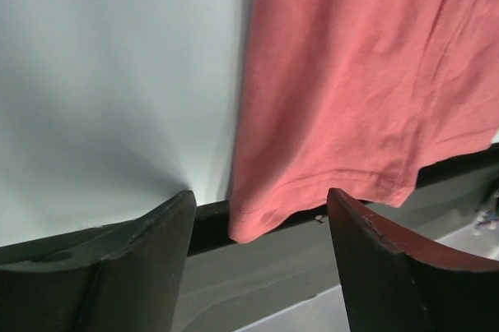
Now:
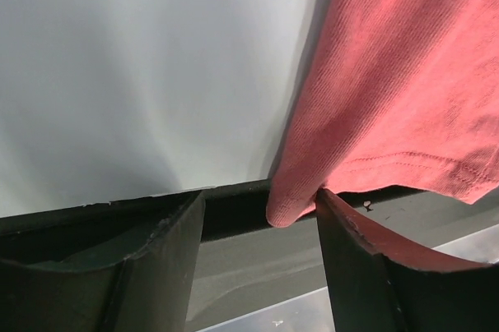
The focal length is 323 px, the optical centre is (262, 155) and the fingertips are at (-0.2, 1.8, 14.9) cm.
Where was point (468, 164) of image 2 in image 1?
[386, 175]
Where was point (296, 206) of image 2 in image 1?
[253, 220]
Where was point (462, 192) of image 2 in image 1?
[387, 198]
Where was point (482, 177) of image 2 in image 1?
[399, 184]
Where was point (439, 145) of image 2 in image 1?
[360, 161]
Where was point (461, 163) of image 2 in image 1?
[381, 174]
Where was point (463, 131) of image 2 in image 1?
[374, 149]
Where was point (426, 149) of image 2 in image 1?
[352, 166]
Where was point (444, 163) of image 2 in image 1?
[368, 175]
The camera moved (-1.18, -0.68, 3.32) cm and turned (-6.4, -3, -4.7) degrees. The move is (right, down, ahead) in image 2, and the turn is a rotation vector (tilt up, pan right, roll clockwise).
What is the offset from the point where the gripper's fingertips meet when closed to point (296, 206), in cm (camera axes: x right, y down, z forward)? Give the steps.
In image 1: (253, 220)
Lens distortion: small
Corrected for the turn = (253, 220) rotated by (6.4, 3, 4.7) degrees = (266, 183)
Parallax in x = 266 - 296 = -30 px
Pixels from centre = 266 - 262 = 4 px
Depth = (focal length · move right - pixels from centre · move ahead) / parallax = (323 · (-1.18) - 4 · 3.32) / (-30) = (-381.14 - 13.28) / (-30) = -394.42 / (-30) = 13.1 cm
Right of the camera = (x - centre x) · depth / focal length = (296 - 262) · 13.1 / 323 = 1.4 cm
Down from the camera = (y - centre y) · depth / focal length = (206 - 155) · 13.1 / 323 = 2.1 cm
From the fingertips = (right, down, depth) - fingertips = (1.4, 2.1, 13.1) - (-0.2, 1.8, 14.9) = (1.6, 0.3, -1.8) cm
Between the fingers? maybe
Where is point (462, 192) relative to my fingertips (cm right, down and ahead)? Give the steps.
In image 1: (387, 198)
Lens distortion: small
Corrected for the turn = (387, 198) rotated by (6.4, 3, 4.7) degrees = (403, 173)
Parallax in x = 403 - 462 = -59 px
Pixels from centre = 403 - 262 = 141 px
Depth = (focal length · move right - pixels from centre · move ahead) / parallax = (323 · (-1.18) - 141 · 3.32) / (-59) = (-381.14 - 468.12) / (-59) = -849.26 / (-59) = 14.4 cm
Right of the camera = (x - centre x) · depth / focal length = (462 - 262) · 14.4 / 323 = 8.9 cm
Down from the camera = (y - centre y) · depth / focal length = (192 - 155) · 14.4 / 323 = 1.6 cm
From the fingertips = (right, down, depth) - fingertips = (8.9, 1.6, 14.4) - (-0.2, 1.8, 14.9) = (9.1, -0.2, -0.5) cm
Between the fingers? no
